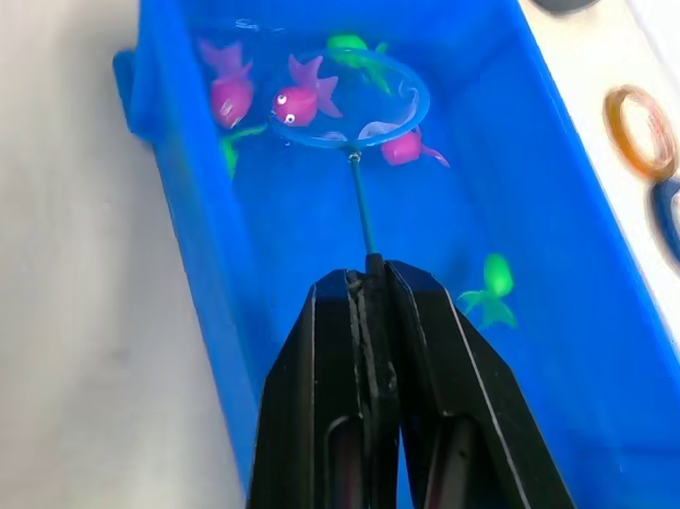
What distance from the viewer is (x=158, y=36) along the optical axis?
12.8 cm

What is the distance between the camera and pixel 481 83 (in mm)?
249

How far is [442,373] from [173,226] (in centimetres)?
15.3

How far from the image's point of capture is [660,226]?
0.411 m

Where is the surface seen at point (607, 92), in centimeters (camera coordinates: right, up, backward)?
(29.2, 17.8, -46.1)

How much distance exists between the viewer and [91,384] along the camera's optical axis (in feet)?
0.520

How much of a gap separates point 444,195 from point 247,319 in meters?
0.172

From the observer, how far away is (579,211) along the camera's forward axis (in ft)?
0.731

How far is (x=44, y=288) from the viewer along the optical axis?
0.161 m

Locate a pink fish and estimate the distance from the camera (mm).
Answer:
(302, 102), 190 mm

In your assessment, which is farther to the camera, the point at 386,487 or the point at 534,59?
the point at 534,59

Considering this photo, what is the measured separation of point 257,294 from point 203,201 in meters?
0.030

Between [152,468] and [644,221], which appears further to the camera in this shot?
[644,221]

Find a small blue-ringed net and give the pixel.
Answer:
[346, 97]

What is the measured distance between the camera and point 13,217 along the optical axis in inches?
6.42

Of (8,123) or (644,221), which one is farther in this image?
(644,221)

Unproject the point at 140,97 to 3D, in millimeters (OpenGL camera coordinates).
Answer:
(-76, 60, -161)

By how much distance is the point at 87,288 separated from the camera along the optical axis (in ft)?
0.548

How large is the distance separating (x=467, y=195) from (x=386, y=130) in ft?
0.316
